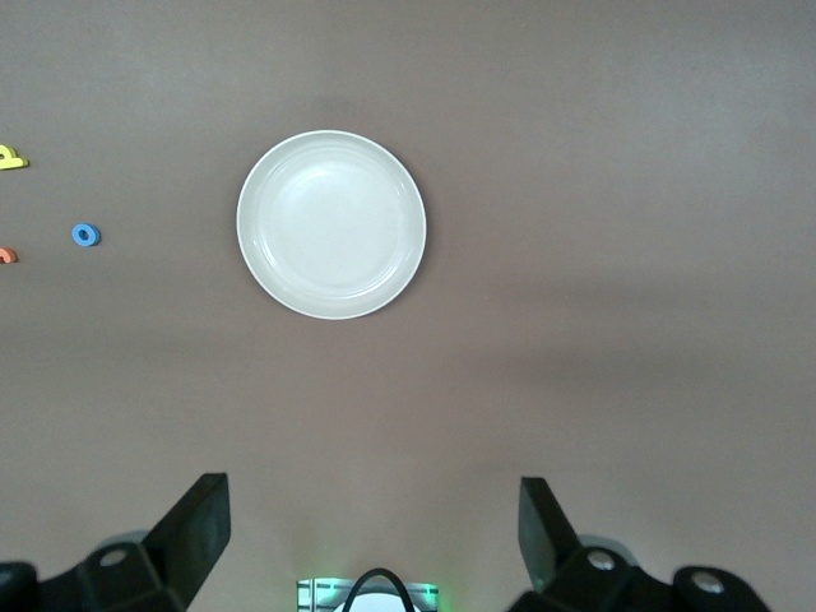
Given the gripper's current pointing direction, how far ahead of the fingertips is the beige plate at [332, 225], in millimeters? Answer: That'd be 388 millimeters.
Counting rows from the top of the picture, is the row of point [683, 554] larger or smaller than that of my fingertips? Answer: The row number is larger for point [683, 554].
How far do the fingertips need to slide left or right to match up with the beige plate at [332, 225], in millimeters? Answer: Close to 71 millimeters to the left.
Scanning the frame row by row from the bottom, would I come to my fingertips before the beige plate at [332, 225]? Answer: Yes.
